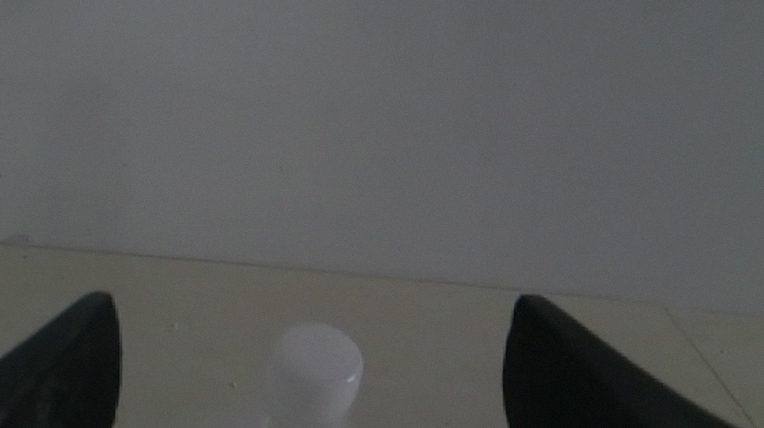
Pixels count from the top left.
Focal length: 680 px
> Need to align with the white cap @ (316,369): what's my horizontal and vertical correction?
0.0 centimetres to the left and 7.2 centimetres down
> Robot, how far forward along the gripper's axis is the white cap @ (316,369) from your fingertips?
8.5 centimetres
